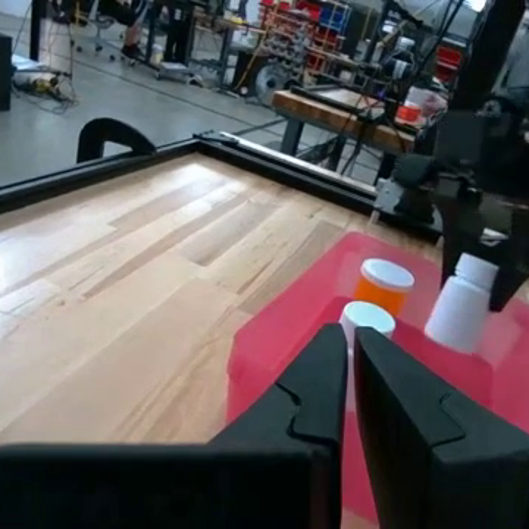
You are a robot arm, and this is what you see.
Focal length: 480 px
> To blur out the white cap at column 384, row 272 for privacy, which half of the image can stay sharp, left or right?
Left
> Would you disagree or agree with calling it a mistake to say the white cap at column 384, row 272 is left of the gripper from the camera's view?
Agree
